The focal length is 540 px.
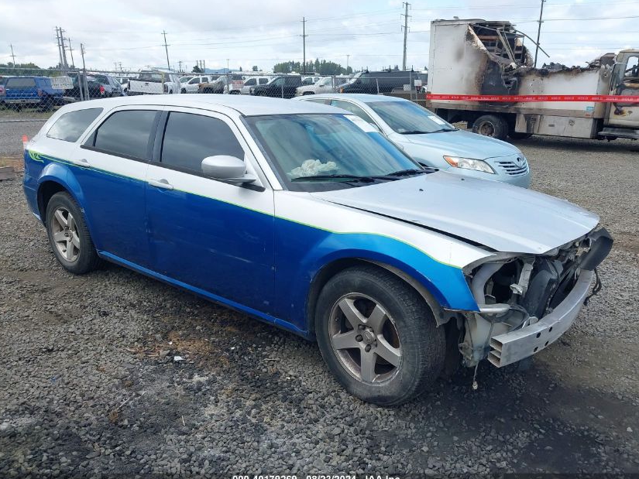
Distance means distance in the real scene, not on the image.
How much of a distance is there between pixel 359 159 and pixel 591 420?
2257 millimetres

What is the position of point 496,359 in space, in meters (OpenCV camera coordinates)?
(0.91, 0.62, 2.77)

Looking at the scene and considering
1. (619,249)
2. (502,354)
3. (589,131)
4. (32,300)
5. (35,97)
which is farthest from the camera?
(35,97)

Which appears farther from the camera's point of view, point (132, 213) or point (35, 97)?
point (35, 97)

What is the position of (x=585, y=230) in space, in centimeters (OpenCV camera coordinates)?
(159, -6, 322)

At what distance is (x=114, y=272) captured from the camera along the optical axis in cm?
520

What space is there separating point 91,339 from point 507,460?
2.92 meters

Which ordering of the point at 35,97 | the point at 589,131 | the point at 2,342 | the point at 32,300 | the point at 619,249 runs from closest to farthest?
the point at 2,342, the point at 32,300, the point at 619,249, the point at 589,131, the point at 35,97

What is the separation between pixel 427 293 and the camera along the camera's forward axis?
2.83 metres

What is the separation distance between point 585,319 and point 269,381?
105 inches

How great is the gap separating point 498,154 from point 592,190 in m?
2.89

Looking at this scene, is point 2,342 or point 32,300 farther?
point 32,300

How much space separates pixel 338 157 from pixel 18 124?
2017 centimetres

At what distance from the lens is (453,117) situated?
1638 centimetres

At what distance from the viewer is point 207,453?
9.17 ft

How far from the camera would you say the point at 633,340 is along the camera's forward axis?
13.3 feet

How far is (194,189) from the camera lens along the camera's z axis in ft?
12.4

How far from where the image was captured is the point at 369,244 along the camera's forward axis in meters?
2.96

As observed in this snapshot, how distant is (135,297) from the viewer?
4.69 meters

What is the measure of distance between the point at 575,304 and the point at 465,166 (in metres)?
4.35

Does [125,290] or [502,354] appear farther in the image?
[125,290]

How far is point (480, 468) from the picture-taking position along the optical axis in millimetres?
2706

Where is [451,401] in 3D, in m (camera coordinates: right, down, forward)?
(0.80, 0.98, 3.26)
